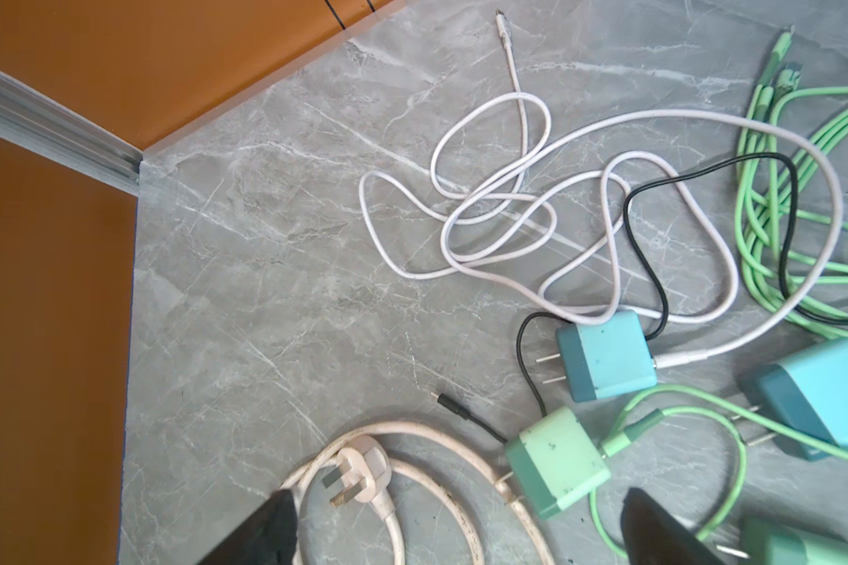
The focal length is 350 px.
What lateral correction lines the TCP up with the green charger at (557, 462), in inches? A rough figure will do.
About 2 in to the right, I think.

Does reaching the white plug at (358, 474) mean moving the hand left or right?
Looks like left.

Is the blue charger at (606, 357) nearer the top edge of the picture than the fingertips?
Yes.

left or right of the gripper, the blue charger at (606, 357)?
right

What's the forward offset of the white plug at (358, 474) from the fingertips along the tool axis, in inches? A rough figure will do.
4 in.

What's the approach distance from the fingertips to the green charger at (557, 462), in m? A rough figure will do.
0.07 m along the approach axis.

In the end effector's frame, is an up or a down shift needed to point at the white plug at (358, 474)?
Move the gripper down.

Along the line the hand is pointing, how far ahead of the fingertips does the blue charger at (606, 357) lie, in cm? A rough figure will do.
The blue charger at (606, 357) is 10 cm ahead.

